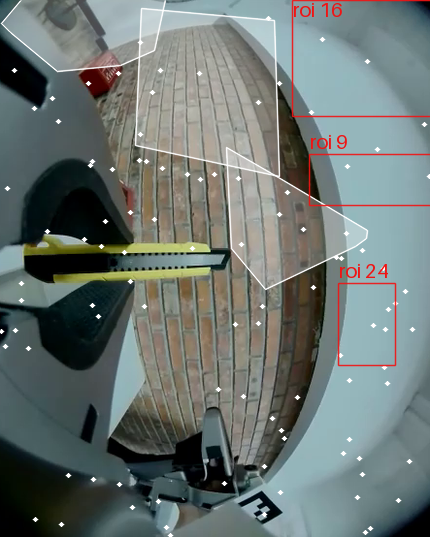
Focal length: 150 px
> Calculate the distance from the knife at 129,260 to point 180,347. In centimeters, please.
about 49 centimeters
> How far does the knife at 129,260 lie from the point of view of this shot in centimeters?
about 9 centimeters
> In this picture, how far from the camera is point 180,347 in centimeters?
about 48 centimeters
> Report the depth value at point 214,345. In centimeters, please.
about 48 centimeters
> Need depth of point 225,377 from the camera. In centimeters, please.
about 49 centimeters
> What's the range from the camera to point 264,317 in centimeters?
about 47 centimeters
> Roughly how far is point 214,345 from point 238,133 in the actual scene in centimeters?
about 77 centimeters
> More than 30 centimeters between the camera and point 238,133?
yep
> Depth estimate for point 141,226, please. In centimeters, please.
about 45 centimeters
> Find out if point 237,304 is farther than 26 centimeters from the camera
yep
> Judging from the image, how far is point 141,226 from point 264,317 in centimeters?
about 52 centimeters
